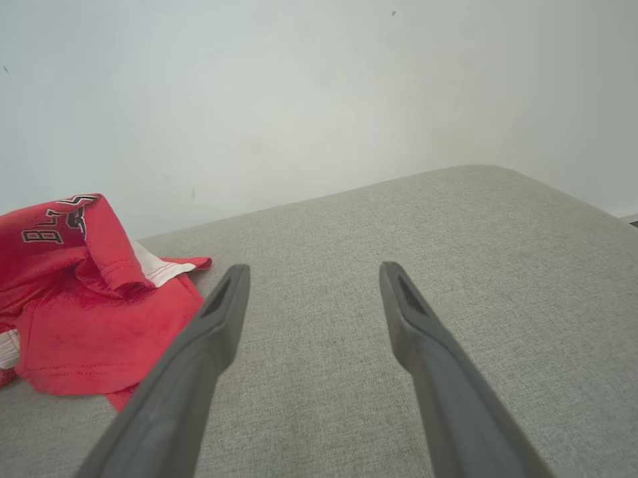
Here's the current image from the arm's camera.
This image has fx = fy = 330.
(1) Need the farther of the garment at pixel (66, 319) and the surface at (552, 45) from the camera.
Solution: the surface at (552, 45)
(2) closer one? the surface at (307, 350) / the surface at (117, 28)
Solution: the surface at (307, 350)
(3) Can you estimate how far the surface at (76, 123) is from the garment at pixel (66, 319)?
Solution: 43.5 centimetres
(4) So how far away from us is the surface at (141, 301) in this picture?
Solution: 23.1 centimetres
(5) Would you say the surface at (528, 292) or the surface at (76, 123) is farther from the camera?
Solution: the surface at (76, 123)
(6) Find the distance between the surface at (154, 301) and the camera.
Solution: 22.7 centimetres
